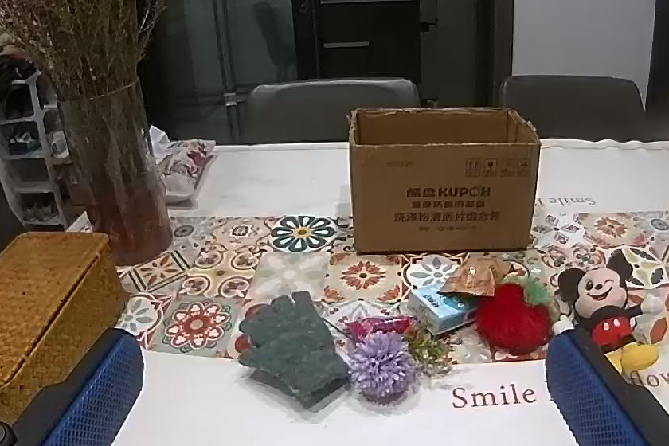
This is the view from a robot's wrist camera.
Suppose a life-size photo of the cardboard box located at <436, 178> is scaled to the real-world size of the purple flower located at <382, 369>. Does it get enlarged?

no

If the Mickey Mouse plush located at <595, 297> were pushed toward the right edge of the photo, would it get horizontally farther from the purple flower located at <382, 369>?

yes

